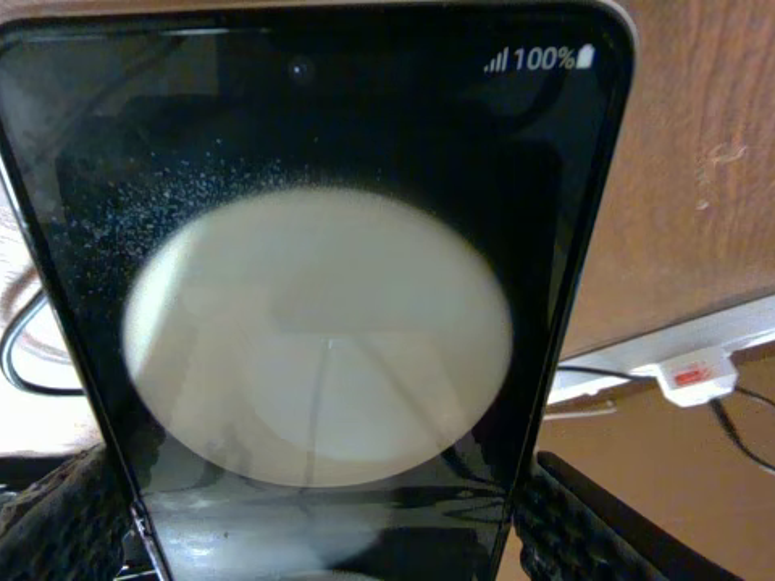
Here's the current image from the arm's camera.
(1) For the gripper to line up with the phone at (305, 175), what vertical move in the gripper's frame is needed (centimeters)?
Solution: Up by 5.7 cm.
